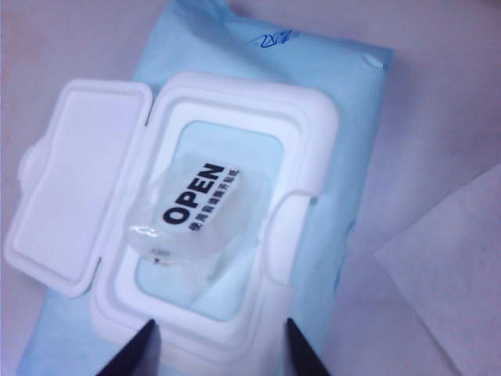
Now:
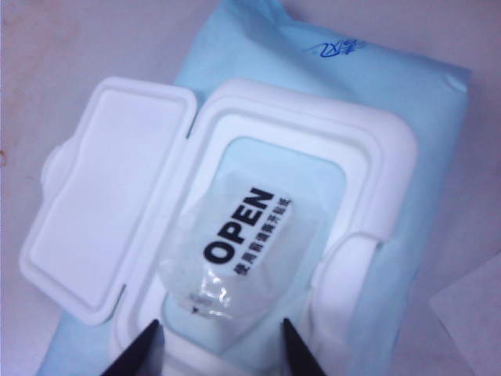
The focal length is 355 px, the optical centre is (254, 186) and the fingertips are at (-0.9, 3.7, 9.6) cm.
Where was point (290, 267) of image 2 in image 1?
[240, 225]
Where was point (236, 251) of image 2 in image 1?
[191, 213]
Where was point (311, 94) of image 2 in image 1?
[250, 79]
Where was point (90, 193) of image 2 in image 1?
[64, 183]
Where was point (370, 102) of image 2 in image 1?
[302, 82]
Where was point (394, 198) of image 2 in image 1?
[322, 160]
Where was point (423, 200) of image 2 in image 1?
[349, 162]
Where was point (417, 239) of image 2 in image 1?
[347, 194]
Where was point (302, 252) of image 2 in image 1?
[251, 213]
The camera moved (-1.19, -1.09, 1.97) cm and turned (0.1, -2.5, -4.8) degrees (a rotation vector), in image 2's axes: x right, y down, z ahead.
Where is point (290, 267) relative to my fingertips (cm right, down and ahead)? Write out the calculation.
Same point in image 1: (240, 225)
Lens distortion: small
Corrected for the turn = (240, 225) rotated by (-0.1, 2.5, 4.8) degrees = (252, 225)
Shift in y = 225 - 267 = -42 px
Pixels from centre = 225 - 186 = 39 px
Depth = (focal length × move down - pixels from centre × move ahead) / shift = (355 × (-1.09) - 39 × 1.97) / (-42) = (-386.95 - 76.83) / (-42) = -463.78 / (-42) = 11.0 cm
Right of the camera = (x - centre x) × depth / focal length = (290 - 254) × 11.0 / 355 = 1.1 cm
Down from the camera = (y - centre y) × depth / focal length = (267 - 186) × 11.0 / 355 = 2.5 cm
From the fingertips = (right, down, depth) - fingertips = (1.1, 2.5, 11.0) - (-0.9, 3.7, 9.6) = (2.0, -1.2, 1.4) cm
If I closed now, would that point be between the fingertips? no
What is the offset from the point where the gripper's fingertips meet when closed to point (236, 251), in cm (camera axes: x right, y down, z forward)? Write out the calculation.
Same point in image 1: (191, 213)
Lens distortion: small
Corrected for the turn = (191, 213) rotated by (-0.1, 2.5, 4.8) degrees = (205, 209)
Shift in y = 209 - 251 = -42 px
Pixels from centre = 209 - 186 = 23 px
Depth = (focal length × move down - pixels from centre × move ahead) / shift = (355 × (-1.09) - 23 × 1.97) / (-42) = (-386.95 - 45.31) / (-42) = -432.26 / (-42) = 10.3 cm
Right of the camera = (x - centre x) × depth / focal length = (236 - 254) × 10.3 / 355 = -0.5 cm
Down from the camera = (y - centre y) × depth / focal length = (251 - 186) × 10.3 / 355 = 1.9 cm
From the fingertips = (right, down, depth) - fingertips = (-0.5, 1.9, 10.3) - (-0.9, 3.7, 9.6) = (0.4, -1.8, 0.7) cm
If I closed now, would that point be between the fingertips? no
